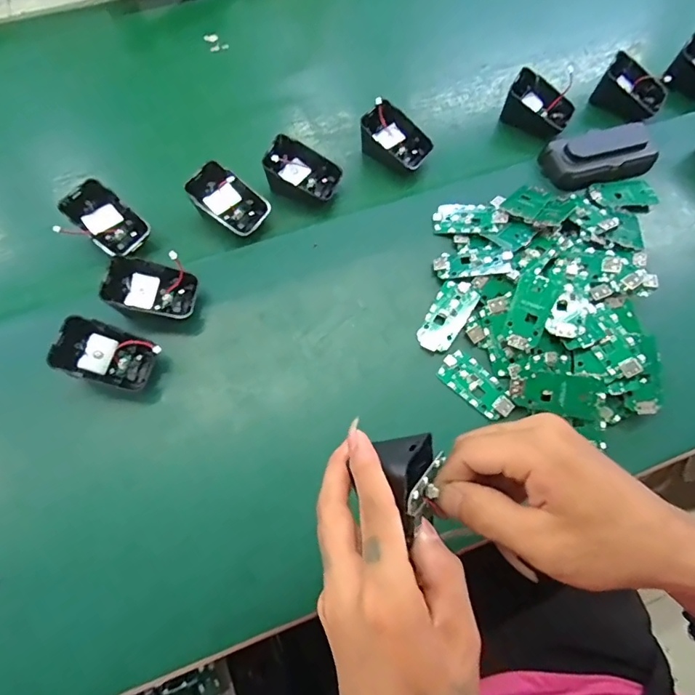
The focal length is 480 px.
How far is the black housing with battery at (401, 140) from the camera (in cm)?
46.6
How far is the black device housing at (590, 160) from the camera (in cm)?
45.8
